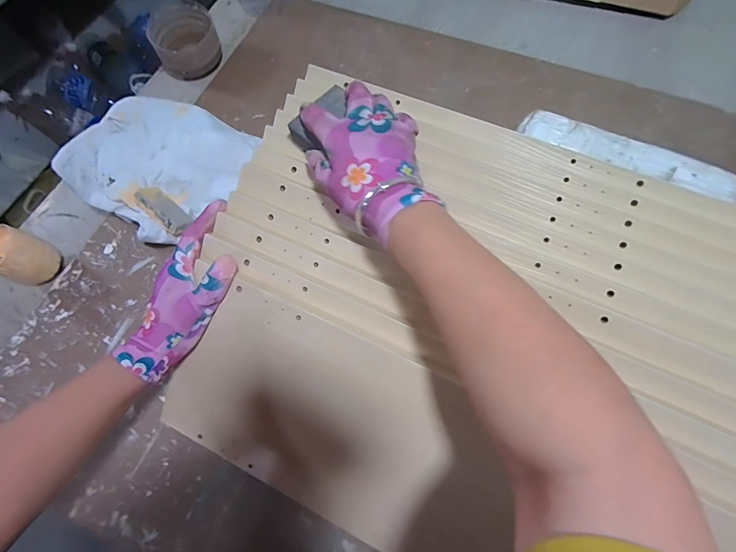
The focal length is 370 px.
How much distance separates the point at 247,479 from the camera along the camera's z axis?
383 millimetres

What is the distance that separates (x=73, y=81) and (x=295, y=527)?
1.432 metres

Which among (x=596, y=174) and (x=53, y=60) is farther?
(x=53, y=60)

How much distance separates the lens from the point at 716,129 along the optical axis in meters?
0.555

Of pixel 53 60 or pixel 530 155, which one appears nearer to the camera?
pixel 530 155

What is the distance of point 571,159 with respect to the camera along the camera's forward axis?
1.227ft

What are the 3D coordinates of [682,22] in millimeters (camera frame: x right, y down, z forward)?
(526, -423, 624)

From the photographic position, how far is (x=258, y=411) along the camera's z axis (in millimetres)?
362

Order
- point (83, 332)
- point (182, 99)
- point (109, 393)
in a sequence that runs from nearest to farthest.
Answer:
1. point (109, 393)
2. point (83, 332)
3. point (182, 99)

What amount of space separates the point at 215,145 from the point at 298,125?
22.3 cm

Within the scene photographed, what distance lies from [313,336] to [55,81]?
1408 millimetres

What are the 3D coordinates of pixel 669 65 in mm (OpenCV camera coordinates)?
(482, -338, 598)

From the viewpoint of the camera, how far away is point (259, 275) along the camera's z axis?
0.345 m

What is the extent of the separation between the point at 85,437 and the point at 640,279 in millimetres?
488

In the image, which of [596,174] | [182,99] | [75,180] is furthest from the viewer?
[182,99]

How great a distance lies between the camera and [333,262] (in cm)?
34.8

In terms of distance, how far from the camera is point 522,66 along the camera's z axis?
1.936 ft

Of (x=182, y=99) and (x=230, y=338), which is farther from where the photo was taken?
(x=182, y=99)

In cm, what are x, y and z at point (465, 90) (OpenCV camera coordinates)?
(15.4, -29.3, 58.6)

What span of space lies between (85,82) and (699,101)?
5.105 ft

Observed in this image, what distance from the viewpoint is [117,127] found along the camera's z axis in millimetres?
555

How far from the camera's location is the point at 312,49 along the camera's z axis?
616 mm

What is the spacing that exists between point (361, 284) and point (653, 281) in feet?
0.839
